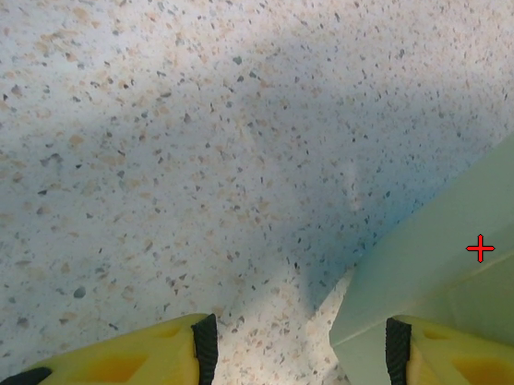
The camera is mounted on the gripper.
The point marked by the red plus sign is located 4.8 centimeters from the end effector's fingertips.
